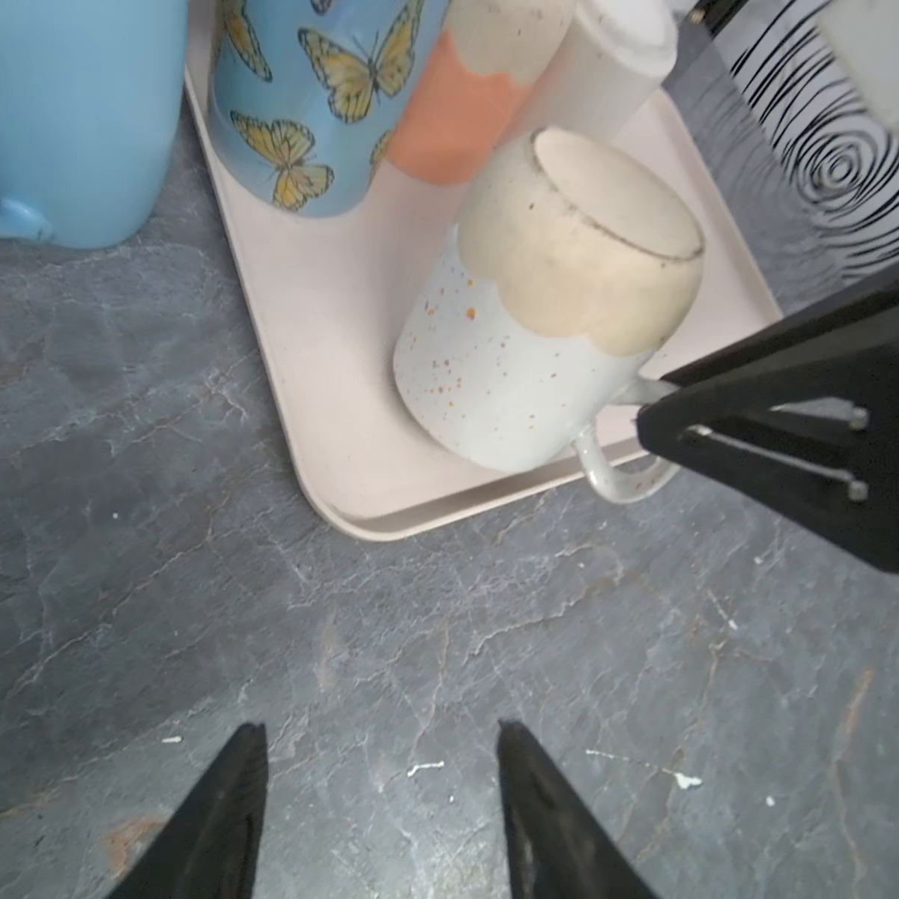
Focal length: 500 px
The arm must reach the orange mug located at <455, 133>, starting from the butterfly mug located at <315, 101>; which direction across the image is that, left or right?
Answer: right
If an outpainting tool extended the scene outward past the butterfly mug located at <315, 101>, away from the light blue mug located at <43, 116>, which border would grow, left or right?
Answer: right
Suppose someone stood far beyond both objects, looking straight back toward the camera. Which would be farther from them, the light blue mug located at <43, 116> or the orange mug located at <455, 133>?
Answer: the light blue mug
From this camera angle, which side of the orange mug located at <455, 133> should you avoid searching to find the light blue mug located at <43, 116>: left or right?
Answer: right
